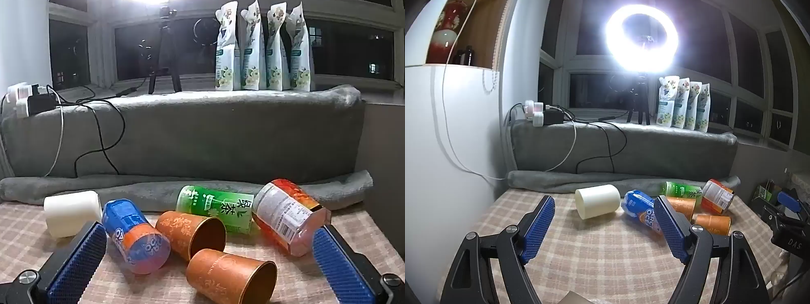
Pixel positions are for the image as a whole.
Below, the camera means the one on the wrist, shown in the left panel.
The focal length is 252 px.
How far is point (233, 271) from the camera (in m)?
0.23
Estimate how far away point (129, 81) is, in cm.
123.6
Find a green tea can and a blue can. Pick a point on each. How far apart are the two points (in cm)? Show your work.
Green tea can: at (215, 208), depth ~ 37.5 cm
Blue can: at (135, 242), depth ~ 28.6 cm
Difference in the image plane ~ 10.5 cm
Depth difference = 37.5 - 28.6 = 8.9 cm
Total distance = sqrt(difference in the image plane**2 + depth difference**2) = sqrt(10.5**2 + 8.9**2) = 13.8 cm
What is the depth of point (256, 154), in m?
0.46
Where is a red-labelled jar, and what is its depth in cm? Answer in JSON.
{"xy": [287, 217], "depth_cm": 30.8}
